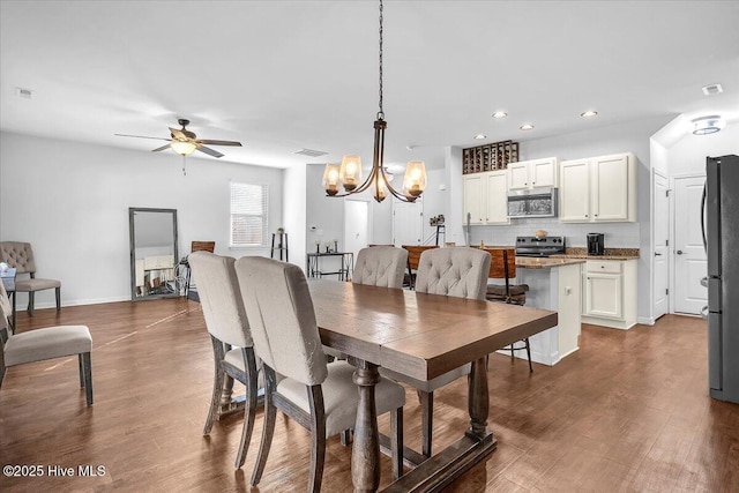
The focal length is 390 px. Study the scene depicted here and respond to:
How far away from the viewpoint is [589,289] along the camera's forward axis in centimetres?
497

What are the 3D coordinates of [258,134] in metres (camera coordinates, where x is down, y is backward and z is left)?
(-1.62, -5.66, 1.61)

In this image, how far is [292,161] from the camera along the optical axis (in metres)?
7.55

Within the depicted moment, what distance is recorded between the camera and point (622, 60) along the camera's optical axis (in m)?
3.28

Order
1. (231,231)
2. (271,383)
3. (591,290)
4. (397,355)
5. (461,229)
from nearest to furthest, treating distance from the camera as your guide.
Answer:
(397,355), (271,383), (591,290), (461,229), (231,231)

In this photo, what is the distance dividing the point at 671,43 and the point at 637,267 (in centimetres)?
293

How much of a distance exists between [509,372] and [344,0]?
2997 mm

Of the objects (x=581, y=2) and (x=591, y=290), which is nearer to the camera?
(x=581, y=2)

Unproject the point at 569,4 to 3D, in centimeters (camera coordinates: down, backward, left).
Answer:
(-154, -249, -127)

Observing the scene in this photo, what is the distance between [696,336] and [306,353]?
4909 mm

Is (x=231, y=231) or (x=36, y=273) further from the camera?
(x=231, y=231)

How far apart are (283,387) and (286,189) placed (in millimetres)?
7014

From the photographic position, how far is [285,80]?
3721mm

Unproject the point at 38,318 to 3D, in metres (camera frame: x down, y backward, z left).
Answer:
(0.94, -5.12, 4.32)

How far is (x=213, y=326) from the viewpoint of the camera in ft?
7.03

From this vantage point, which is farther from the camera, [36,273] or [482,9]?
[36,273]

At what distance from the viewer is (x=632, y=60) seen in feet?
10.7

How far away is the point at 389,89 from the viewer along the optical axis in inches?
155

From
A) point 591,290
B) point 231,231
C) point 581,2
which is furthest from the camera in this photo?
point 231,231

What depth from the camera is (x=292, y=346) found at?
145 cm

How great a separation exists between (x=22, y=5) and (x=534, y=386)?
4.32 metres

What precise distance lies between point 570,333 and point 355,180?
8.41 ft

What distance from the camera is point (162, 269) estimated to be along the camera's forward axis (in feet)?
22.5
